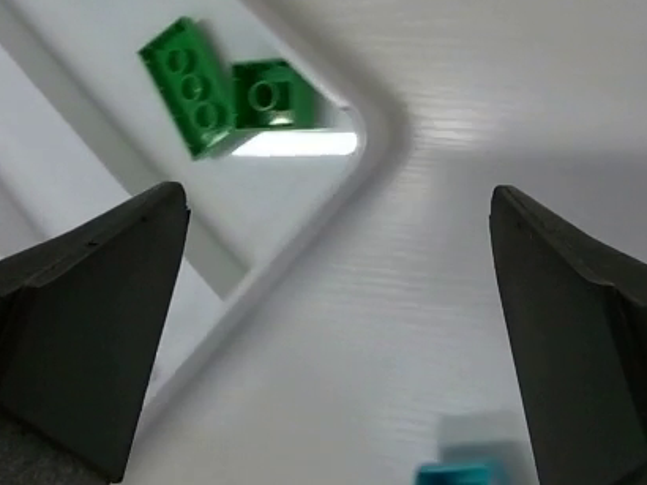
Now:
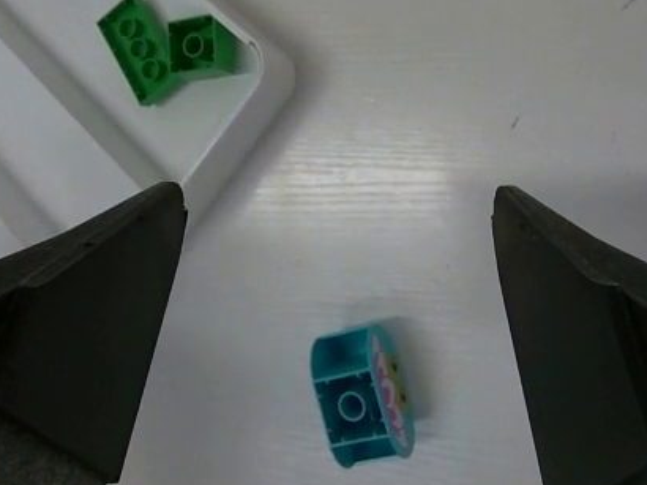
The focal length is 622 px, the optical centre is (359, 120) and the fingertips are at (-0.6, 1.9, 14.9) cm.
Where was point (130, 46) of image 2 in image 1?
[180, 85]
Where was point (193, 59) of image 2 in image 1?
[263, 113]
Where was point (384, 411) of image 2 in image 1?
out of view
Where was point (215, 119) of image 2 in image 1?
[290, 183]
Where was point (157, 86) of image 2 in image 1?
[213, 136]
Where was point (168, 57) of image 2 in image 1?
[229, 104]
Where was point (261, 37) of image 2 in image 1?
[351, 90]
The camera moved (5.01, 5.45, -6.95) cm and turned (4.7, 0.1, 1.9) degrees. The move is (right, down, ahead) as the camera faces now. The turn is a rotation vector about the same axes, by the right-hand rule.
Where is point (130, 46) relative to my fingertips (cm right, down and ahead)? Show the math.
In image 1: (180, 85)
Lens distortion: small
With the camera's turn undone = (180, 85) rotated by (-4.7, -0.1, -1.9) degrees = (179, 142)
Shift in y = 142 − 46 = 96 px
Pixels from centre = 142 − 120 = 22 px
Depth = (focal length × move down − pixels from centre × move ahead) ÷ shift = (622 × 5.45 − 22 × (-6.95)) ÷ 96 = (3389.9 − (-152.9)) ÷ 96 = 3542.8 ÷ 96 = 36.9 cm
Right of the camera = (x − centre x) × depth ÷ focal length = (130 − 359) × 36.9 ÷ 622 = -13.6 cm
Down from the camera = (y − centre y) × depth ÷ focal length = (46 − 120) × 36.9 ÷ 622 = -4.4 cm
From the fingertips = (right, down, depth) − fingertips = (-13.6, -4.4, 36.9) − (-0.6, 1.9, 14.9) = (-13.0, -6.3, 22.0) cm
If I closed now, would that point be between the fingertips? no
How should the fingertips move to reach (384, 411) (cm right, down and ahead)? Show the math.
In image 1: out of view, so can't triangulate
Depth by eye ≈ 27.9 cm
Right of the camera = (x − centre x) × depth ÷ focal length = (384 − 359) × 27.9 ÷ 622 = 1.1 cm
Down from the camera = (y − centre y) × depth ÷ focal length = (411 − 120) × 27.9 ÷ 622 = 13.1 cm
From the fingertips = (right, down, depth) − fingertips = (1.1, 13.1, 27.9) − (-0.6, 1.9, 14.9) = (1.7, 11.2, 13.0) cm
If I closed now, would that point be between the fingertips? no
